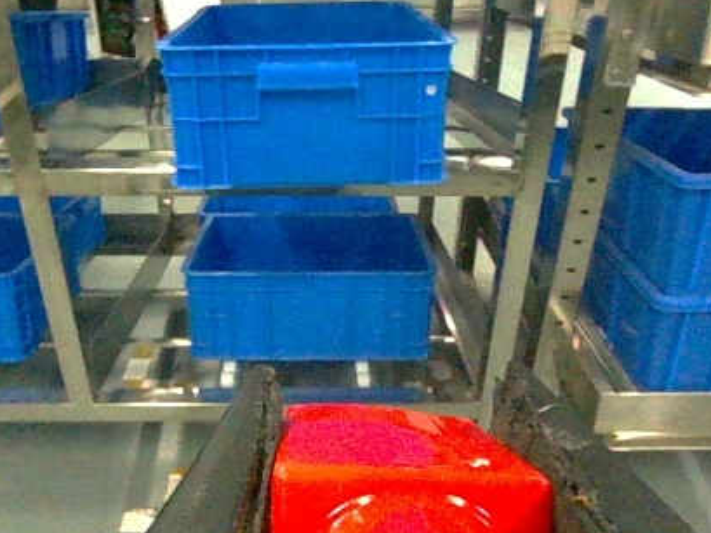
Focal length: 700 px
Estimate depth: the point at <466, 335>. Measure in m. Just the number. 1.336
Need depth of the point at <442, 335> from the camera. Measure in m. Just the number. 1.363
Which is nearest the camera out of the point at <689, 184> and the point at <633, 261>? point at <689, 184>
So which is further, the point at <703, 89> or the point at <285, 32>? point at <285, 32>
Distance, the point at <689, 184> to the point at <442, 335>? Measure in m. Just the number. 0.597
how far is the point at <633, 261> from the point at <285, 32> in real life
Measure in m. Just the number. 0.645
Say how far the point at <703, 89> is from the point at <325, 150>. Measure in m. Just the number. 0.416
